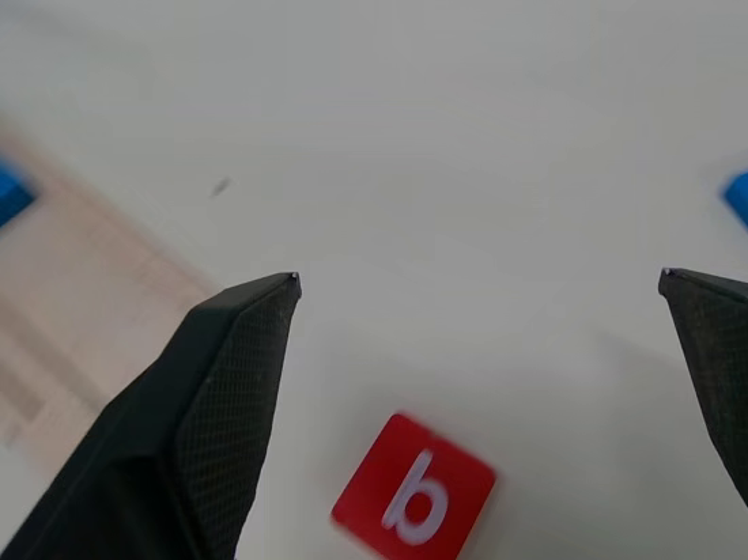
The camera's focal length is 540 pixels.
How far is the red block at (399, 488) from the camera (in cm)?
12.8
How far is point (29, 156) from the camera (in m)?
0.199
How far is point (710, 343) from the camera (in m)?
0.087
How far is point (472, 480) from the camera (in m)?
0.131
